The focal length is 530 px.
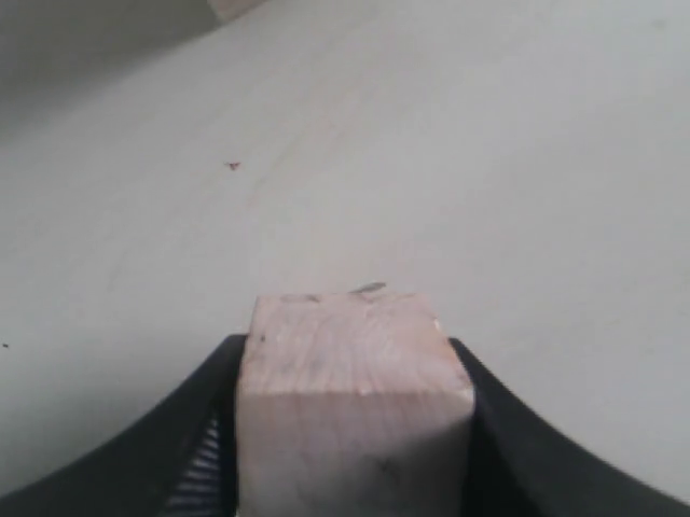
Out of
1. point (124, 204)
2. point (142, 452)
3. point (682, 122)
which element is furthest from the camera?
point (682, 122)

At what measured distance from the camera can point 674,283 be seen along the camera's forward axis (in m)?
0.182

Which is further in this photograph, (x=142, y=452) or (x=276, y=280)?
(x=276, y=280)

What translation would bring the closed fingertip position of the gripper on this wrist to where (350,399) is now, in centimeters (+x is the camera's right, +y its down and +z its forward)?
(0.0, -0.6, -3.6)

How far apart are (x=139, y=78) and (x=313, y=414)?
3.95 inches

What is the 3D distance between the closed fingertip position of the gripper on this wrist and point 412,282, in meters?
0.053

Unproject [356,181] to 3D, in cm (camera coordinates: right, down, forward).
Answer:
(0.4, -1.5, 15.5)

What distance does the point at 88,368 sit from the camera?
15.6cm

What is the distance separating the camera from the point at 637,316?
18.3 cm

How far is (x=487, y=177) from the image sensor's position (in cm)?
16.1

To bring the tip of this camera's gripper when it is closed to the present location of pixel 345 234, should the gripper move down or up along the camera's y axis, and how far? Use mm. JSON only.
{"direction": "up", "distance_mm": 32}

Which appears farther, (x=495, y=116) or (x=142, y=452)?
(x=495, y=116)

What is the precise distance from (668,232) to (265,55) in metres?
0.141

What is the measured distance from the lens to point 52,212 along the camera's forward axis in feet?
0.470

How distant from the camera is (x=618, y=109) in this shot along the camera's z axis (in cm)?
16.3

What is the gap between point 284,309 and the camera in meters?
0.113

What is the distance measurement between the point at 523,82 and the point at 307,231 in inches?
3.01

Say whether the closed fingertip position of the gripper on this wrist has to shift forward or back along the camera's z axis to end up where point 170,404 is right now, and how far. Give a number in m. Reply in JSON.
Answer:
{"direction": "back", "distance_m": 0.036}

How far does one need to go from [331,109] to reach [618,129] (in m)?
0.089

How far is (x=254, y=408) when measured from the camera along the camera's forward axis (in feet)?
0.268

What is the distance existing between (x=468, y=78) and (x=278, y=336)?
9.5 cm

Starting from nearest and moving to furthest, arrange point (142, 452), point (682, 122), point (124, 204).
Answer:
point (142, 452), point (124, 204), point (682, 122)

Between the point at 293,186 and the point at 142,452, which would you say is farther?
the point at 293,186

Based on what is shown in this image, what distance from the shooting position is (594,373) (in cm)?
18.6

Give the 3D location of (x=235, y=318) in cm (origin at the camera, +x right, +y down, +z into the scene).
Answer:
(-3.2, 2.5, 15.9)

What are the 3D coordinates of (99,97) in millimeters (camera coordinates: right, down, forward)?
(-63, -35, 138)
